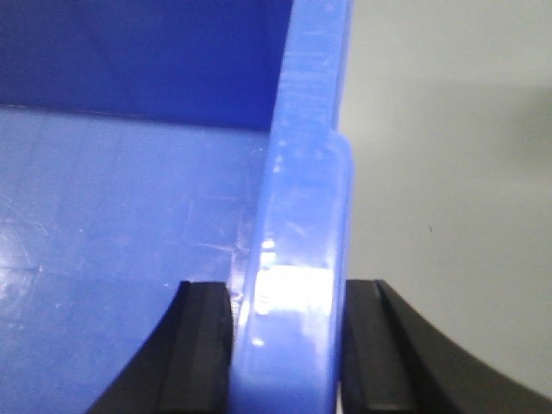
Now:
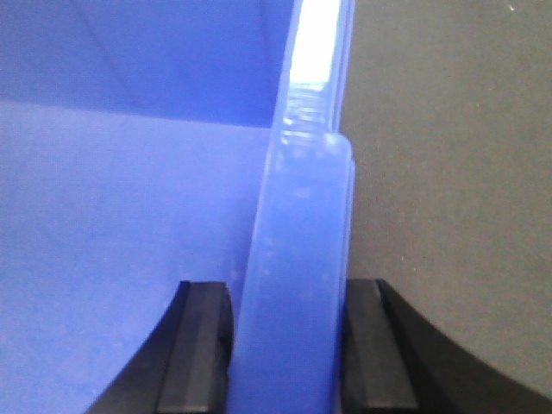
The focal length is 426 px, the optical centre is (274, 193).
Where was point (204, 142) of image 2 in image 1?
[206, 143]
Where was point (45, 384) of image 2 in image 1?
[48, 383]
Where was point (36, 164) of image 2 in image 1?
[39, 165]
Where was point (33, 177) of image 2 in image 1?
[35, 177]
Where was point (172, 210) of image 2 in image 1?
[174, 210]
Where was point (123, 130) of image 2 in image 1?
[125, 131]
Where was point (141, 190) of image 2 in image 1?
[143, 190]
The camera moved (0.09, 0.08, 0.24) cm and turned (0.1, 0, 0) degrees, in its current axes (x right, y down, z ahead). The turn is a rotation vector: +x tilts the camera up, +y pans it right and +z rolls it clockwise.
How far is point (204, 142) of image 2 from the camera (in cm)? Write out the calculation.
In image 1: (206, 143)
Lens distortion: small
Corrected for the turn = (206, 143) rotated by (-0.1, 0, 0) degrees = (206, 144)
Shift in x = 206 - 204 = 2 px, too small to triangulate
Estimated depth ≈ 31.1 cm
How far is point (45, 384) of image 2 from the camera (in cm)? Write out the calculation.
In image 1: (48, 383)
Lens distortion: small
Corrected for the turn = (48, 383) rotated by (-0.1, 0, 0) degrees = (48, 384)
Shift in x = 48 - 45 = 3 px, too small to triangulate
Estimated depth ≈ 25.3 cm
